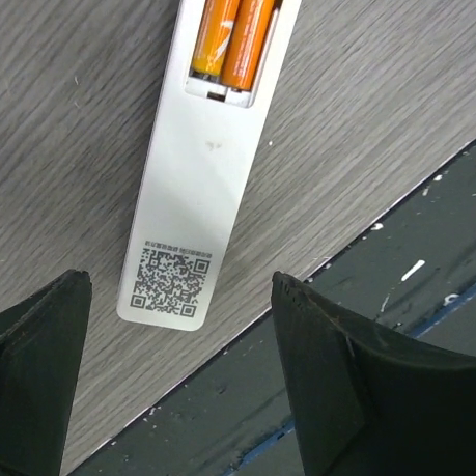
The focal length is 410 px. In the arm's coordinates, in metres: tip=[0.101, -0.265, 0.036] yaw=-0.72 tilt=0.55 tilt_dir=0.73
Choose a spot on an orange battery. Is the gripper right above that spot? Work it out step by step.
Orange battery: pixel (220, 1)
Where the gripper would land: (179, 276)
Error right in the image ≈ 0.012 m
Error up in the image ≈ 0.092 m
Image right, in the arm's axes = (cos(yaw), sin(yaw)) = (cos(-0.72), sin(-0.72)) = (0.752, -0.659)
Image up, in the arm's axes = (-sin(yaw), cos(yaw)) = (0.659, 0.752)
Move = error right × image right + error up × image up = 0.012 × (0.752, -0.659) + 0.092 × (0.659, 0.752) = (0.070, 0.061) m
New position = tip + move = (0.101, -0.265) + (0.070, 0.061) = (0.171, -0.204) m
Length of the move = √(0.070² + 0.061²) = 0.093 m
Lined up (within 0.02 m)? 0.093 ≥ 0.02, so no
